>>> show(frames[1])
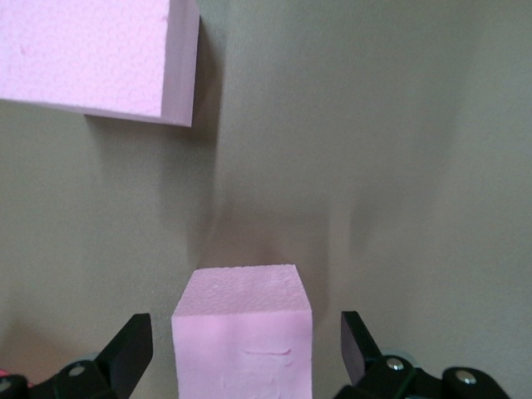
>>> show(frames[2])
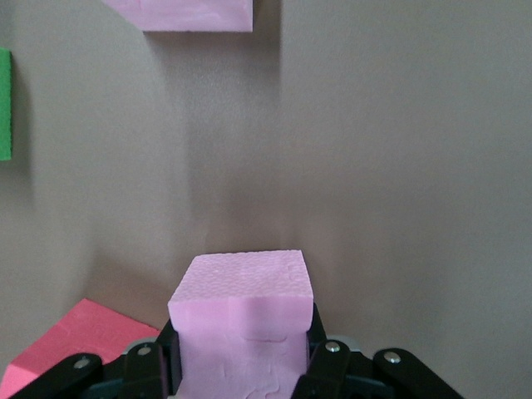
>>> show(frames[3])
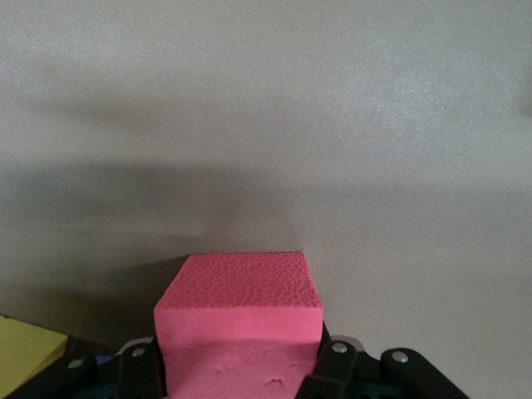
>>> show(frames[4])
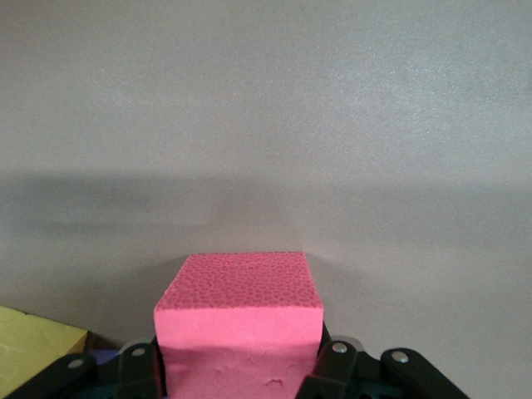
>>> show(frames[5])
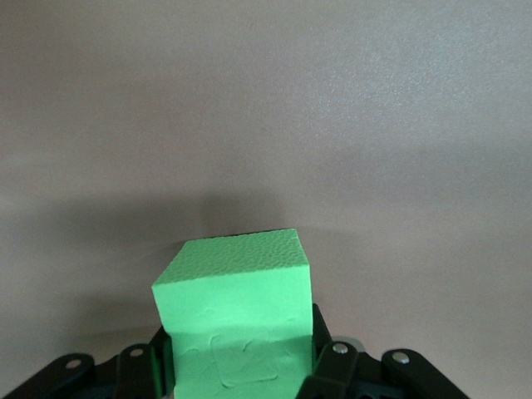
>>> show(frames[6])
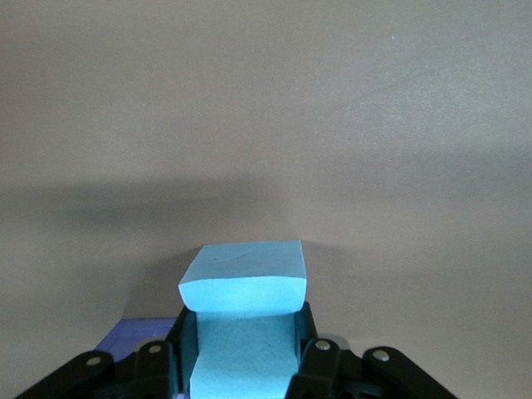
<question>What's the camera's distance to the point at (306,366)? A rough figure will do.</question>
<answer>4 in</answer>
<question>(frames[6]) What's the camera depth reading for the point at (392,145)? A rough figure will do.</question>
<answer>7 in</answer>
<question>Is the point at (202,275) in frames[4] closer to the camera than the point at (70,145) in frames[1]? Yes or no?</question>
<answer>yes</answer>
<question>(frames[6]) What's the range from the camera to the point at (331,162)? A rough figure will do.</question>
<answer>7 in</answer>
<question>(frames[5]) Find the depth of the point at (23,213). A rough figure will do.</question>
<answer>7 in</answer>
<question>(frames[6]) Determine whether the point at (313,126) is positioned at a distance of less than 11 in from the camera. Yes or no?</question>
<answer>yes</answer>
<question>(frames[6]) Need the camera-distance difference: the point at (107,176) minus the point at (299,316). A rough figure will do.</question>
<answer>2 in</answer>
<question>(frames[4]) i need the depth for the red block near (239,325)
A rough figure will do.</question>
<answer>4 in</answer>
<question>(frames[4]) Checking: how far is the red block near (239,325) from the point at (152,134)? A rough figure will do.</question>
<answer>4 in</answer>
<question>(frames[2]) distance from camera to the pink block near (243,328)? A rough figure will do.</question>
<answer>5 in</answer>
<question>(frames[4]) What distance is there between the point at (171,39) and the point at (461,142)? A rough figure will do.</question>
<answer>6 in</answer>
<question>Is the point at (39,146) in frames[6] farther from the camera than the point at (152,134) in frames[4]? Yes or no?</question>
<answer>yes</answer>
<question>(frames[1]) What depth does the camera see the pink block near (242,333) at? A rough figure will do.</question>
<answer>5 in</answer>
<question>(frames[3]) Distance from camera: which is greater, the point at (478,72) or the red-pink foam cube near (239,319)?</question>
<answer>the point at (478,72)</answer>
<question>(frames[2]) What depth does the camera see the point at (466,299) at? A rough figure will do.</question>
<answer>8 in</answer>
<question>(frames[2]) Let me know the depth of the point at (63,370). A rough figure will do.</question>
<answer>4 in</answer>
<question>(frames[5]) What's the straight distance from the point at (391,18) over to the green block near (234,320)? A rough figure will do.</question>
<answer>7 in</answer>
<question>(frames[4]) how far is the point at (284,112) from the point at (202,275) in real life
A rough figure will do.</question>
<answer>3 in</answer>
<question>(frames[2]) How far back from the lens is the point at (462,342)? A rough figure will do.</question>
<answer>8 in</answer>
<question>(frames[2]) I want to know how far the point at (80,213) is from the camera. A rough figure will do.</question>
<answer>7 in</answer>
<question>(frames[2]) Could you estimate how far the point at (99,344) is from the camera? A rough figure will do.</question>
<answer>7 in</answer>
